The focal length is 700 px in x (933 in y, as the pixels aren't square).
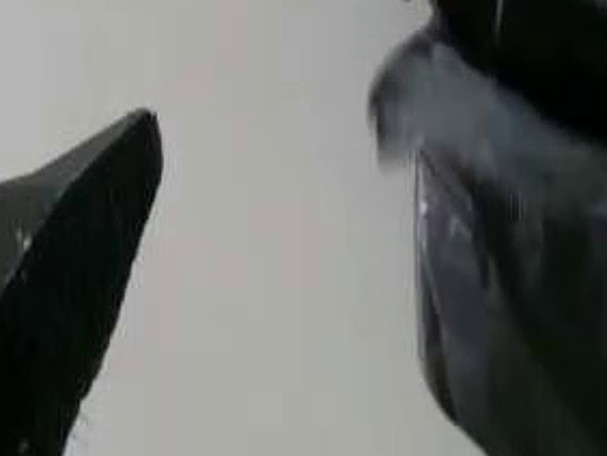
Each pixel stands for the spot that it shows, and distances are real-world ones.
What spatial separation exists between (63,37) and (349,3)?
144mm

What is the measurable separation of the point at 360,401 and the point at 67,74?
0.172 m

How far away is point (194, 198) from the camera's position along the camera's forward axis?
0.314 m

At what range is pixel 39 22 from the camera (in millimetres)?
305

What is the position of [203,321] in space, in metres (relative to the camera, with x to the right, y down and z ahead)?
(-0.049, 0.034, 0.366)

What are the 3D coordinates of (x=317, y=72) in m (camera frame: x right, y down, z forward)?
(0.005, -0.040, 0.239)

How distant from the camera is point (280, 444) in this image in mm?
393

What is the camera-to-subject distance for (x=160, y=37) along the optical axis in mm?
272

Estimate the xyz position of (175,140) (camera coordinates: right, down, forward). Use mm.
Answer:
(-53, -28, 300)

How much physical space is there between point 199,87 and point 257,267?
0.236 ft

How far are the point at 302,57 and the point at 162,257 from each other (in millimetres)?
143

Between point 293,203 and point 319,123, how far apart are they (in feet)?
0.123

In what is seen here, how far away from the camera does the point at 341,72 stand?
23.4 cm

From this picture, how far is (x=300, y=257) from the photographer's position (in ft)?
0.980

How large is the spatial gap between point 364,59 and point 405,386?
126mm

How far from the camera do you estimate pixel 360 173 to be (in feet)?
0.833

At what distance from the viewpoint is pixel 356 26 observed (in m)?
0.221

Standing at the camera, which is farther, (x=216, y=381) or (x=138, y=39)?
(x=216, y=381)

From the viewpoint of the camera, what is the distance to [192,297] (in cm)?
35.9
